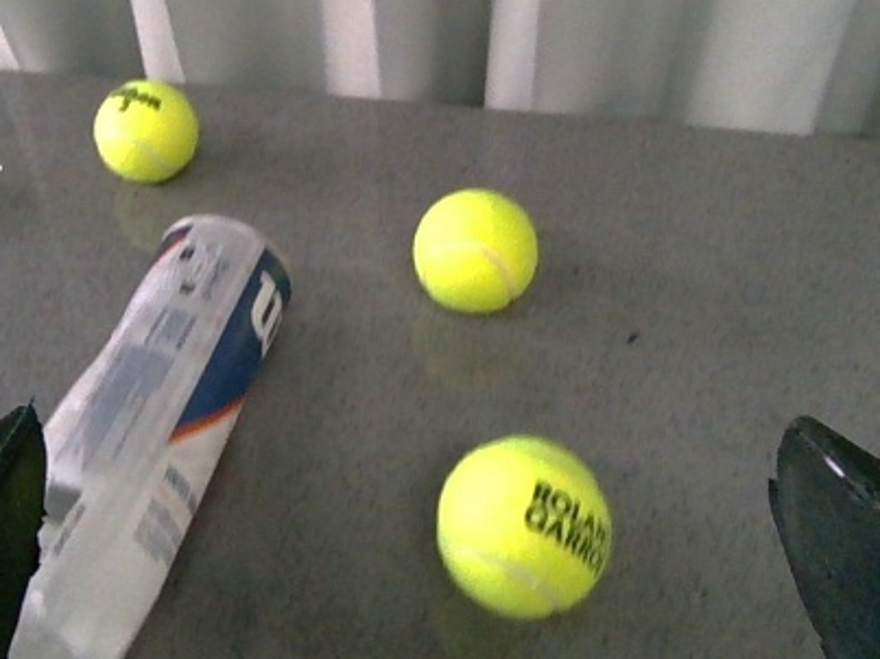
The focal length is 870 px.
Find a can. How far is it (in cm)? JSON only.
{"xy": [149, 428], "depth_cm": 35.5}
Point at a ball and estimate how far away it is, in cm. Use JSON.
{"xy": [522, 526], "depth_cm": 30.7}
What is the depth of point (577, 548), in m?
0.310
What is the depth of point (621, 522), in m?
0.383
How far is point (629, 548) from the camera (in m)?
0.373
